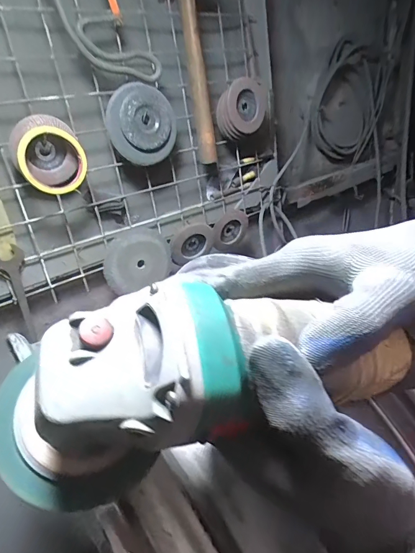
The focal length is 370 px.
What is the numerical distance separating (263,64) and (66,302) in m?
0.591

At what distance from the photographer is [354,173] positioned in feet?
3.441

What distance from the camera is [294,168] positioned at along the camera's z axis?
98.3cm

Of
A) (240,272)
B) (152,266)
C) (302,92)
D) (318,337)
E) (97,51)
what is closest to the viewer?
(318,337)

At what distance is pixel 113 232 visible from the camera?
638 millimetres

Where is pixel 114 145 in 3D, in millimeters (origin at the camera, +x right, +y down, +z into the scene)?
(-150, -210, 587)

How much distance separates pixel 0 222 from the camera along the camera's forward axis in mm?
546

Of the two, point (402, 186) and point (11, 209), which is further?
point (402, 186)

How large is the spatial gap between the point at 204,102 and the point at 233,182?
179 mm

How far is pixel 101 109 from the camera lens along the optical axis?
1.924 ft

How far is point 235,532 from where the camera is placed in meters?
0.237

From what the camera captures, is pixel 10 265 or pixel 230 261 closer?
pixel 230 261

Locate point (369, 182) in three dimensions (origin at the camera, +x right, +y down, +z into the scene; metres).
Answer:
(0.476, -0.277, 1.078)

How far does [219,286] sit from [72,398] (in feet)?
0.308

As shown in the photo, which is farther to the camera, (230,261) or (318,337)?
(230,261)

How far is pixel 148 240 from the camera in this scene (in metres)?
0.663

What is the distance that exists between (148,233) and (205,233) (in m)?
0.118

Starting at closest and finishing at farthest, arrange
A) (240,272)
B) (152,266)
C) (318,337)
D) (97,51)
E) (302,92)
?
(318,337) → (240,272) → (97,51) → (152,266) → (302,92)

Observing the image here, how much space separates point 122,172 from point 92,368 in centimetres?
52.7

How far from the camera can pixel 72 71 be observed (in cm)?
55.7

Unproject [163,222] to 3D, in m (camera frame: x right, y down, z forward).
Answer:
(-0.083, -0.102, 0.692)

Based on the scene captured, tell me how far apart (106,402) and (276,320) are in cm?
9.1

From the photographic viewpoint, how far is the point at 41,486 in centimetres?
18.9
